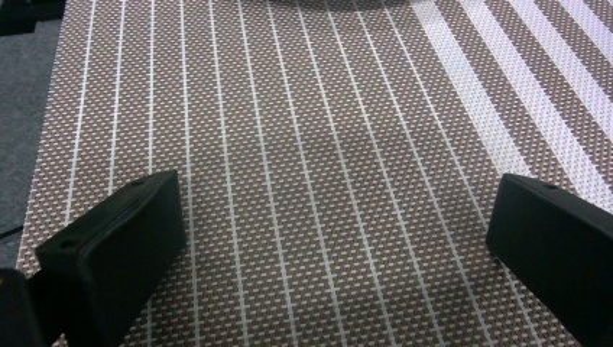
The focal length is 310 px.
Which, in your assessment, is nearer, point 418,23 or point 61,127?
point 61,127

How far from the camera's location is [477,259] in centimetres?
9.3

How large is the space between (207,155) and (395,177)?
0.064 metres

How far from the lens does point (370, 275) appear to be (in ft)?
0.299

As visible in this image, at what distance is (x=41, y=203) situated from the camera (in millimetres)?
101

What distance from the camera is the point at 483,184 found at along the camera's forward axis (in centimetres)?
10.4

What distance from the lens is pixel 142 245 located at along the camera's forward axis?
0.222ft

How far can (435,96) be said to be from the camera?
0.120 metres

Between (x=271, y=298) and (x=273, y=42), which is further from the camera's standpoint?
(x=273, y=42)

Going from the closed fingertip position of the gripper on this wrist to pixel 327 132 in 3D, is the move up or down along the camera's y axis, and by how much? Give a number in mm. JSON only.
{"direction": "up", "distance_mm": 22}

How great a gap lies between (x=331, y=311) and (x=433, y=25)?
124 mm

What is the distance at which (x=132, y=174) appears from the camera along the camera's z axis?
0.105m

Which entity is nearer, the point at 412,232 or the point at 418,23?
the point at 412,232

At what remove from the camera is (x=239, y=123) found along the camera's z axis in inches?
4.48

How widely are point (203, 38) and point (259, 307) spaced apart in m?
0.109

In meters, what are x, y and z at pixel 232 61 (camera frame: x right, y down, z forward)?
(-0.030, -0.046, 0.127)

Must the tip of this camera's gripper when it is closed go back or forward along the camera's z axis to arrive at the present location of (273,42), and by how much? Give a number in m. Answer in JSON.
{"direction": "forward", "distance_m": 0.018}

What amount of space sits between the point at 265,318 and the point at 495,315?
0.209ft

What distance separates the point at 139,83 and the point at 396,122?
10.0 cm

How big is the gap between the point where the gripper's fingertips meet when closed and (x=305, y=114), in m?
0.031

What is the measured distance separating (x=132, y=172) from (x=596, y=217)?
0.125m

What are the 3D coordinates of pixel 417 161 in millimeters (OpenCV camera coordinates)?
(38, -4, 107)

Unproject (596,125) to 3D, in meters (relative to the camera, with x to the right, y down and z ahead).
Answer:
(0.106, -0.018, 0.114)

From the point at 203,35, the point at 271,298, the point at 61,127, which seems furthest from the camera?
the point at 203,35

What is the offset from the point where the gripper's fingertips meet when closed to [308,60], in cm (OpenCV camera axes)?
(-0.9, -5.4, 1.4)

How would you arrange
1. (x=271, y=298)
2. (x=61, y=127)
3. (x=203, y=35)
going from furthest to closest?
(x=203, y=35), (x=61, y=127), (x=271, y=298)

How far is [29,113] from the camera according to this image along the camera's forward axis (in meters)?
0.855
